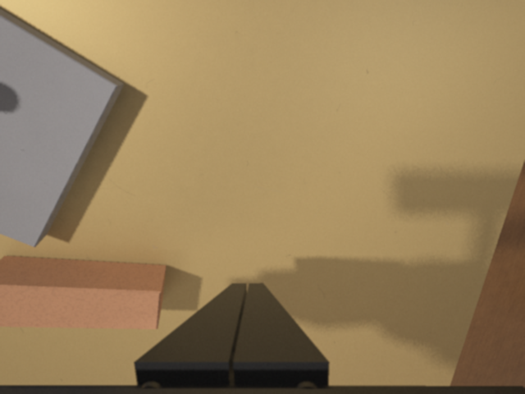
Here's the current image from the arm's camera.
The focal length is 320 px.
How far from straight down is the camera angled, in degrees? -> around 25°
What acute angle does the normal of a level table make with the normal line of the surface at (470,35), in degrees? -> around 0°
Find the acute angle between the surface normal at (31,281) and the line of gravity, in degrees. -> around 89°
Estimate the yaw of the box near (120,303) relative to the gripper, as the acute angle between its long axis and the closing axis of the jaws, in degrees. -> around 12°
